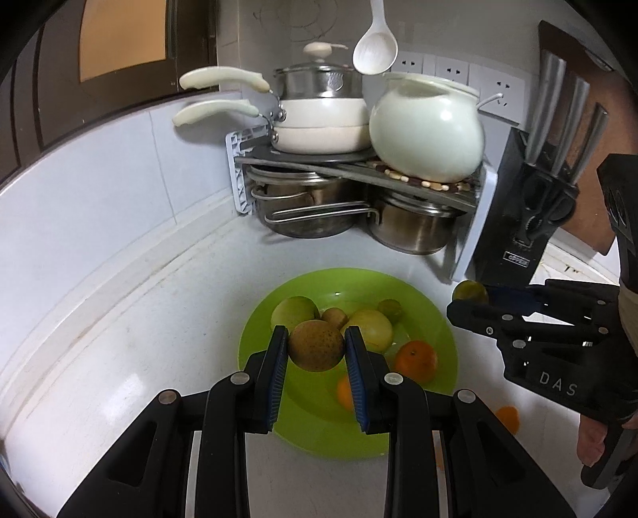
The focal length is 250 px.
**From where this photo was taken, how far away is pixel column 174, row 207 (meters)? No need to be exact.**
0.35 m

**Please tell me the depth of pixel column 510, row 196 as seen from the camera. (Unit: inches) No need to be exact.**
8 in

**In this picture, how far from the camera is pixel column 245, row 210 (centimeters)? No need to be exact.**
45 cm

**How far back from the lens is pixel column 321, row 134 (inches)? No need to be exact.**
12 in

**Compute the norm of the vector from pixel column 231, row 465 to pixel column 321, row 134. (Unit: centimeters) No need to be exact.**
35 cm

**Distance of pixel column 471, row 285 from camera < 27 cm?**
yes

